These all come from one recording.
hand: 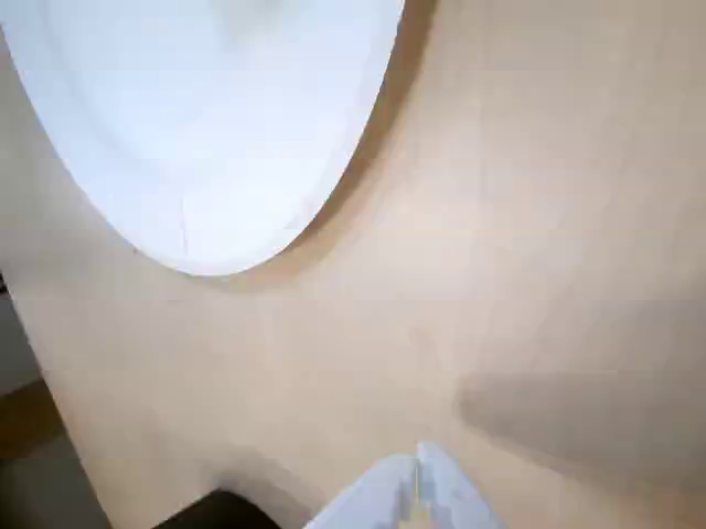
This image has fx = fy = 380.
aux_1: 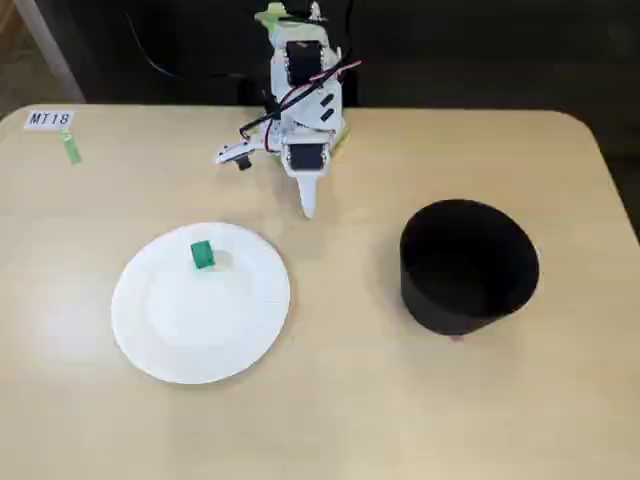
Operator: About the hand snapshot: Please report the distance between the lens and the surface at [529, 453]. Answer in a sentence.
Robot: The distance between the camera and the surface at [529, 453] comes out to 87 millimeters.
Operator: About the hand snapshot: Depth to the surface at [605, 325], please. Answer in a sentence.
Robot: Relative to the camera, the surface at [605, 325] sits at a depth of 71 millimeters.
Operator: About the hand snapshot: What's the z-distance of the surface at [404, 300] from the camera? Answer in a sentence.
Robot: In camera coordinates, the surface at [404, 300] has a depth of 92 millimeters.
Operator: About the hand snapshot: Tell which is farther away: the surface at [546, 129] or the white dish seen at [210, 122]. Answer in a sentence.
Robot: Of the surface at [546, 129] and the white dish seen at [210, 122], the one farther from the camera is the white dish seen at [210, 122].
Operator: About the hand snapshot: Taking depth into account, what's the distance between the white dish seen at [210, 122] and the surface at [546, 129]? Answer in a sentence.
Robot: The distance separating the white dish seen at [210, 122] and the surface at [546, 129] is roughly 82 millimeters.
